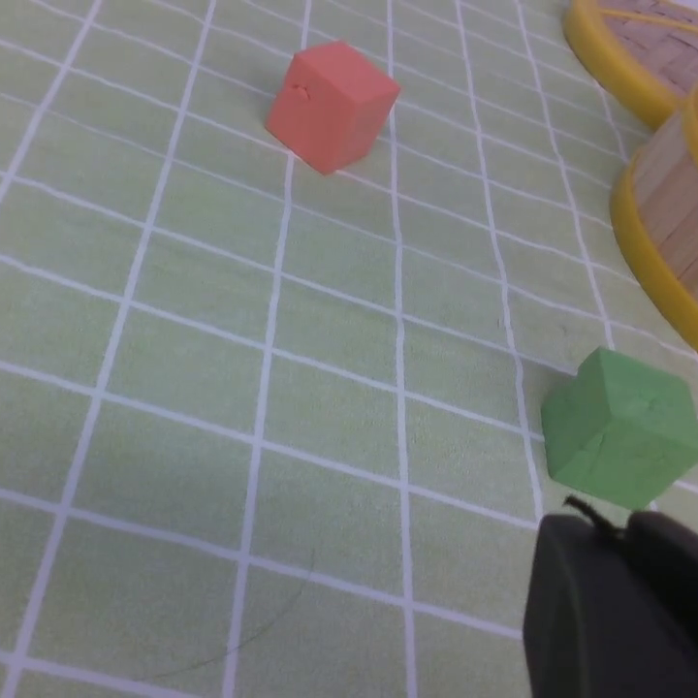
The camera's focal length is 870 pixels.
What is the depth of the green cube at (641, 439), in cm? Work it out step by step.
Real size ≈ 5.3 cm
Endpoints: (545, 399), (696, 462)
Size in the image = sqrt((696 - 545)^2 + (462 - 399)^2) = 164 px
Distance = focal length * real size / size in the image = 870 * 5.3 / 164 = 28.1 cm
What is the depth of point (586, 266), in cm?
40.1
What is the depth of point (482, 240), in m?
0.382
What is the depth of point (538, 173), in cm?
44.7
